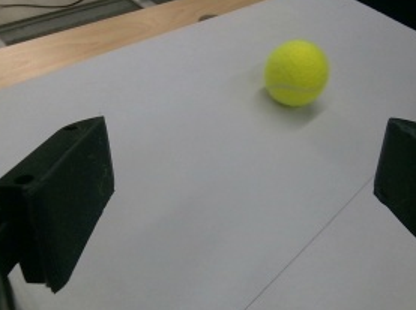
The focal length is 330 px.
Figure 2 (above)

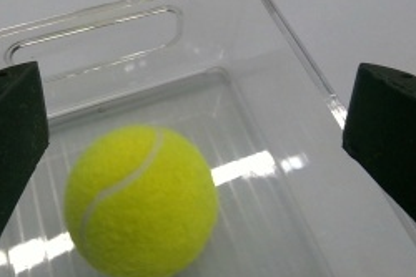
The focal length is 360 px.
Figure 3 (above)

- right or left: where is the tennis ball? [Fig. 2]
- Right
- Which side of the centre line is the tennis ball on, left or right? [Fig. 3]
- Left
